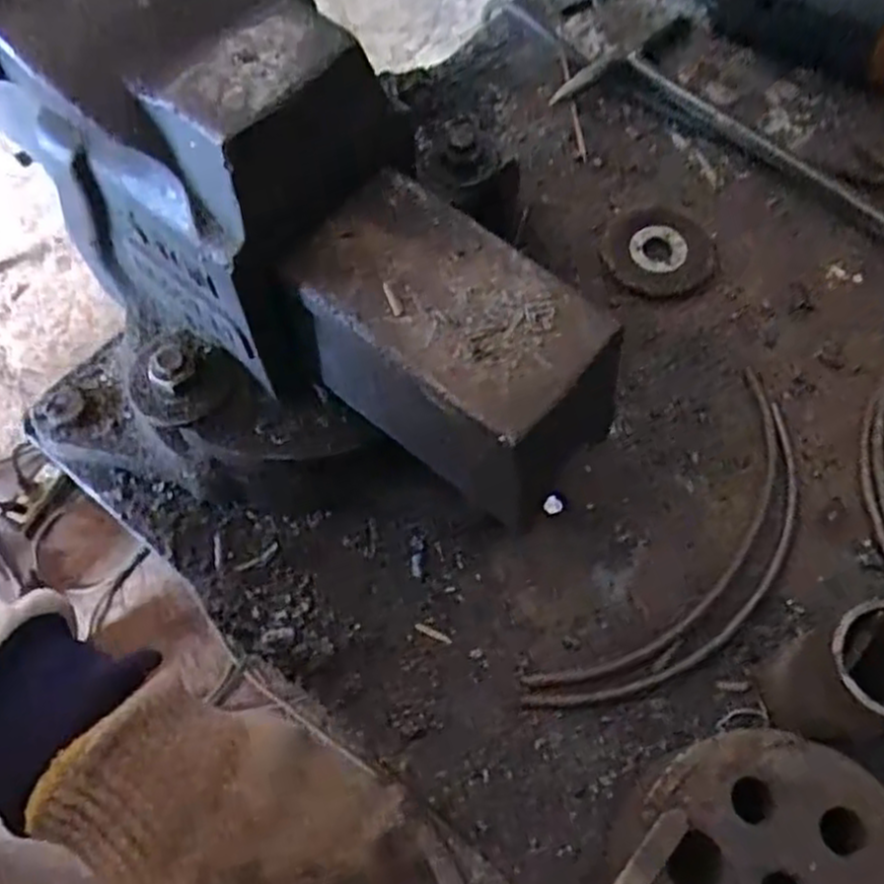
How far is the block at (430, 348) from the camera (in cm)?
29.6
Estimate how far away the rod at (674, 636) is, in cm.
36.4
